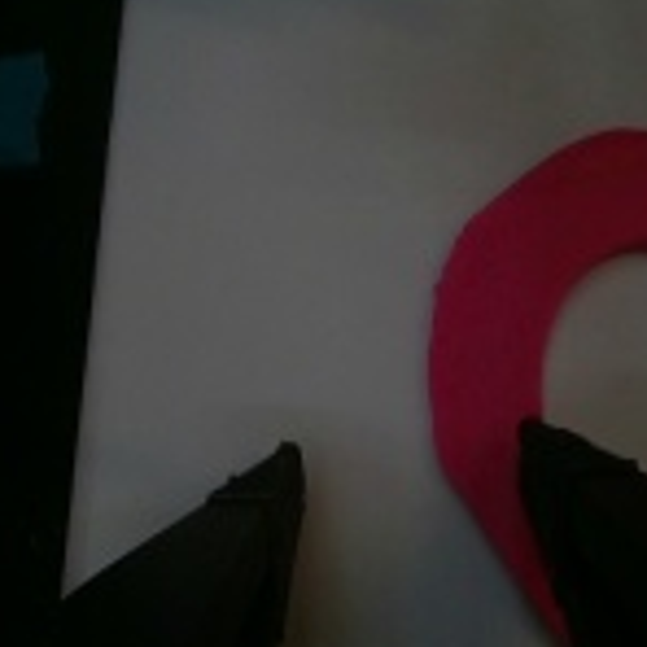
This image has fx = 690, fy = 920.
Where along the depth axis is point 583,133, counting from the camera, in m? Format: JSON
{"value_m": 0.160}
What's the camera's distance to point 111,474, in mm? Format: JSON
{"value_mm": 152}
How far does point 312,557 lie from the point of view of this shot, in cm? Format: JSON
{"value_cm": 14.5}
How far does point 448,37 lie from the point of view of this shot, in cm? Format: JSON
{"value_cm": 16.7}
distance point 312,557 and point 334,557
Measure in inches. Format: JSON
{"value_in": 0.2}
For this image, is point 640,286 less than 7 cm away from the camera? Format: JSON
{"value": false}
